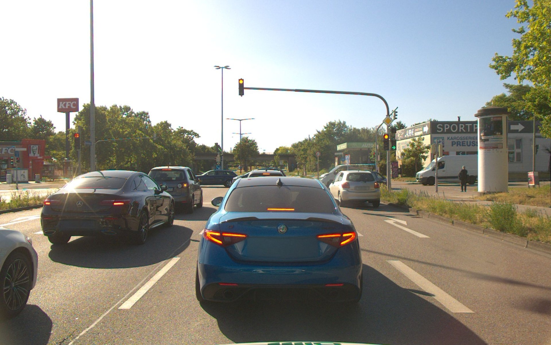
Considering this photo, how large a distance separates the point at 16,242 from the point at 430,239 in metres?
8.58

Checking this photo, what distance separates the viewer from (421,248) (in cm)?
941

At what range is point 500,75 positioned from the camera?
24.8 meters

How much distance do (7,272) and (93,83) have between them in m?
22.9

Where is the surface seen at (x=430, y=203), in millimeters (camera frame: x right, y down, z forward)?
(5261, 1141, 16199)

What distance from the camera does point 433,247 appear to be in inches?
378

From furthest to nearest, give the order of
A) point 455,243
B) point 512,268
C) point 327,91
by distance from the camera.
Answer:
point 327,91
point 455,243
point 512,268

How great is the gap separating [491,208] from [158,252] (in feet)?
27.0

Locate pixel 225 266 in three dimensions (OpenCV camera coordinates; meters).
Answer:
(-0.54, 0.91, 4.56)

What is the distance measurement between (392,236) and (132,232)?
598cm

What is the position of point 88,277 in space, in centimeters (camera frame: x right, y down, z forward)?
(-275, 147, 665)

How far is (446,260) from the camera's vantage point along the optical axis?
26.5 feet

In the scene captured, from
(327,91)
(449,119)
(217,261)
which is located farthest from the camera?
(449,119)

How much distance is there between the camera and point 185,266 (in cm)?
731

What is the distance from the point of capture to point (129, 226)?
28.8ft

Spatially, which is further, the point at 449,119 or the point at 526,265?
the point at 449,119

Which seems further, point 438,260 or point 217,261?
point 438,260

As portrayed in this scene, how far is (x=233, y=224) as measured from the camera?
461 centimetres

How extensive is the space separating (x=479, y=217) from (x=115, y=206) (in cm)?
1001

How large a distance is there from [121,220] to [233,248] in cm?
473

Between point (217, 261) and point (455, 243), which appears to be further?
point (455, 243)

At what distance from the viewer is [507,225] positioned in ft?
36.7

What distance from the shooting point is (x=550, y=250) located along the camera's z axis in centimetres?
919
